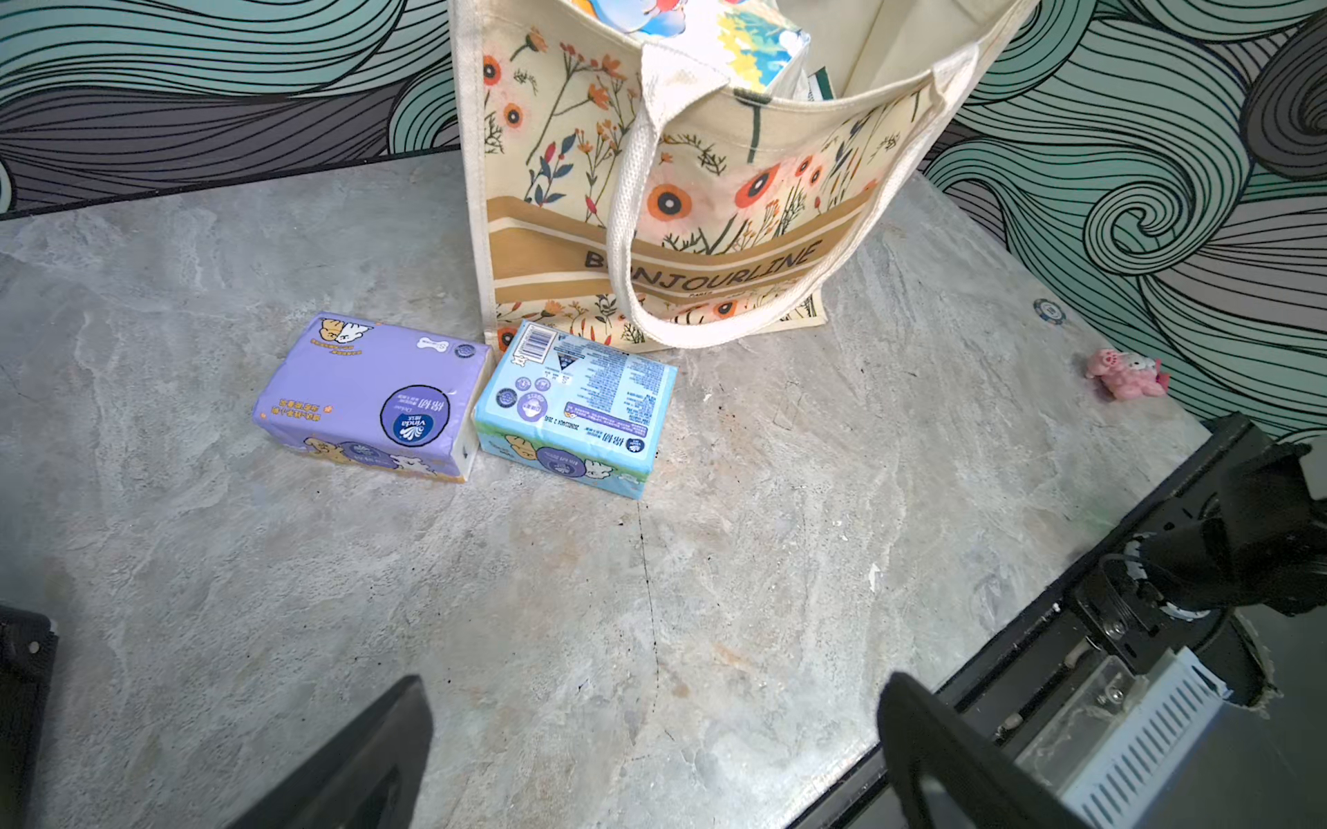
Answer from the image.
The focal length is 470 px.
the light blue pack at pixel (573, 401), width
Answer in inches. 5.3 inches.
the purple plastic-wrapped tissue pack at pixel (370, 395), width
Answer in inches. 5.5 inches.
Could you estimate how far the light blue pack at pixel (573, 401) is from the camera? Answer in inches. 14.0 inches.
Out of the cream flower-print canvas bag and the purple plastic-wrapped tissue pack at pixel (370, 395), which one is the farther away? The purple plastic-wrapped tissue pack.
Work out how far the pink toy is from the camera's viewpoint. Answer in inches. 20.4 inches.
